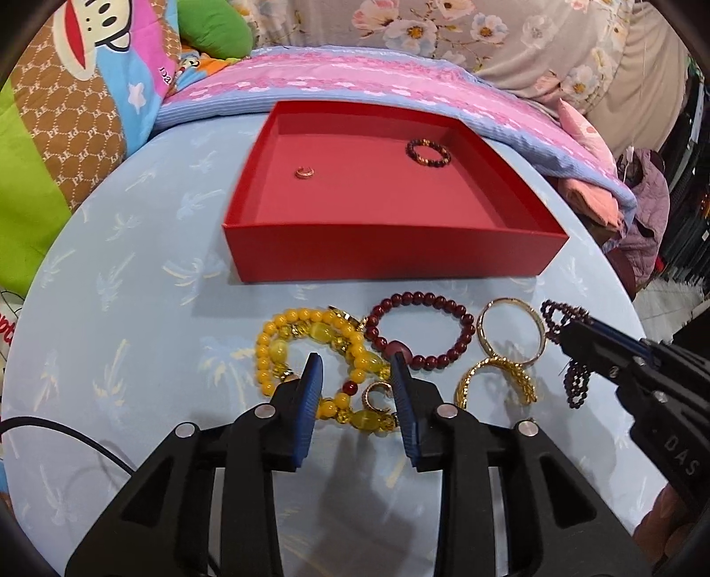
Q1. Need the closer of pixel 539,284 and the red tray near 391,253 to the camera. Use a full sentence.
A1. Comparing pixel 539,284 with the red tray near 391,253, the nearer to the camera is the red tray near 391,253.

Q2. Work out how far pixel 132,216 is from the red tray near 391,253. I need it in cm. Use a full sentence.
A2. Measured point to point, pixel 132,216 and the red tray near 391,253 are 24.5 cm apart.

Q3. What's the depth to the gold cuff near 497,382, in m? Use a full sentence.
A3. The gold cuff near 497,382 is at a depth of 0.145 m.

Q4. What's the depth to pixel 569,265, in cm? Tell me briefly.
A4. Pixel 569,265 sits 22.1 cm from the camera.

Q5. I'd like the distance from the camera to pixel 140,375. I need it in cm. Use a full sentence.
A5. Relative to the camera, pixel 140,375 sits at a depth of 11.8 cm.

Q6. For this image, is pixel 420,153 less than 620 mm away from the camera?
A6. Yes.

